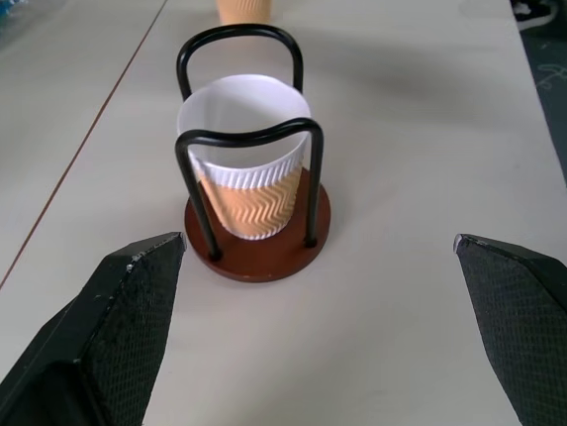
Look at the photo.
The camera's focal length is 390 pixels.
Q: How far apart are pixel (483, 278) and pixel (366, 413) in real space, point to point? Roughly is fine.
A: Around 0.15 m.
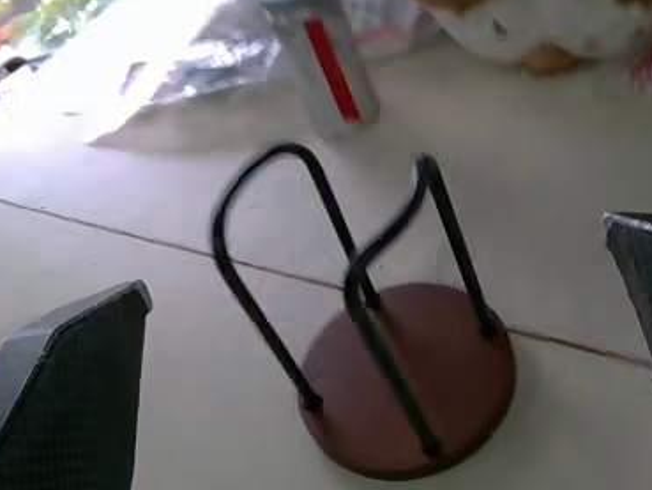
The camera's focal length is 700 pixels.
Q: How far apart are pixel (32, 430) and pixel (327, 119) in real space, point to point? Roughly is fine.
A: Around 0.37 m.
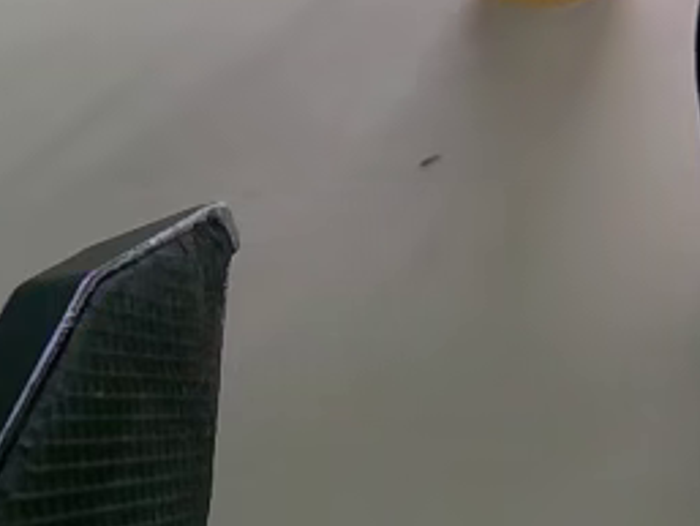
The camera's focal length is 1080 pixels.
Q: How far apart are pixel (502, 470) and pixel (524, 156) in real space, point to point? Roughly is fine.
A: Around 0.11 m.
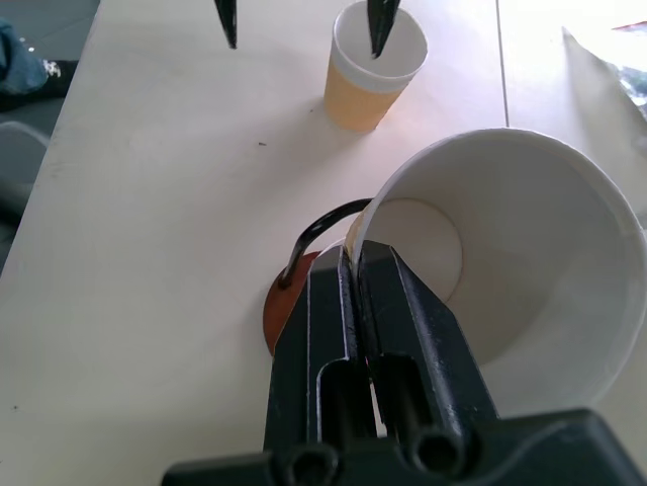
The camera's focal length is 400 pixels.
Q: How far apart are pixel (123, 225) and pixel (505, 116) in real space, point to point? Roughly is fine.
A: Around 0.37 m.
